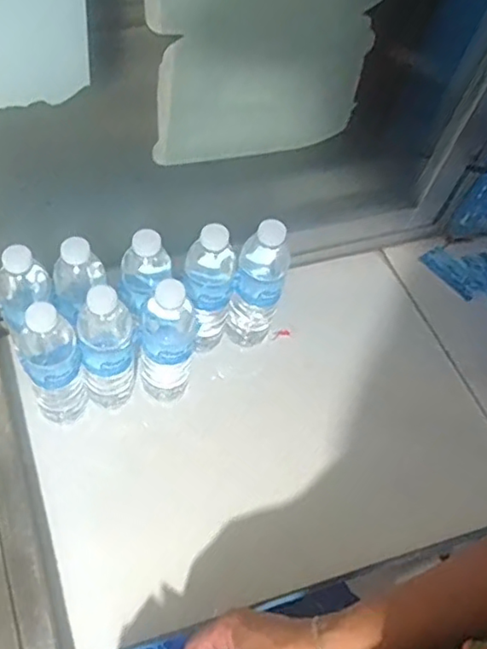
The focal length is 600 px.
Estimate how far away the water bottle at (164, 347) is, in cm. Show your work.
Endpoints: (176, 279), (157, 399)
True size ~ 14.4 cm
Size in pixels = sqrt((176 - 157)**2 + (399 - 279)**2) = 121 px
Depth = focal length * true size / size in pixels = 600 * 14.4 / 121 = 71.4 cm
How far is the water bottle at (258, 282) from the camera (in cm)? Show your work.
Endpoints: (275, 219), (241, 346)
True size ~ 16.5 cm
Size in pixels = sqrt((275 - 241)**2 + (346 - 219)**2) = 131 px
Depth = focal length * true size / size in pixels = 600 * 16.5 / 131 = 75.6 cm
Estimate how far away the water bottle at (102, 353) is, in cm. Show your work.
Endpoints: (102, 284), (111, 408)
True size ~ 14.4 cm
Size in pixels = sqrt((111 - 102)**2 + (408 - 284)**2) = 124 px
Depth = focal length * true size / size in pixels = 600 * 14.4 / 124 = 69.7 cm
